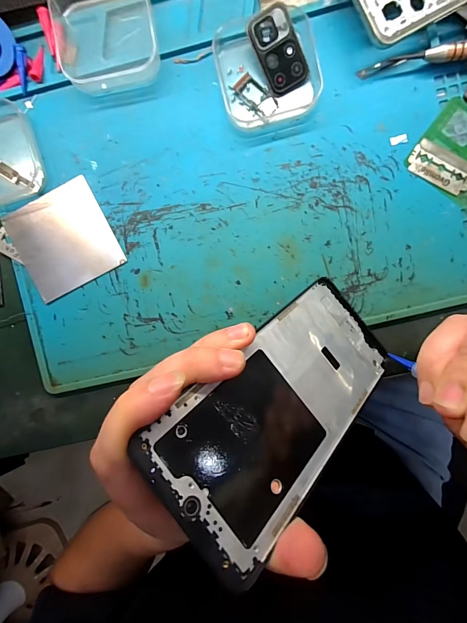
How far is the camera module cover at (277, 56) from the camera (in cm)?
20.3
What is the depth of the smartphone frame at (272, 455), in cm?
17.0
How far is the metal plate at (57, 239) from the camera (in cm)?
22.6
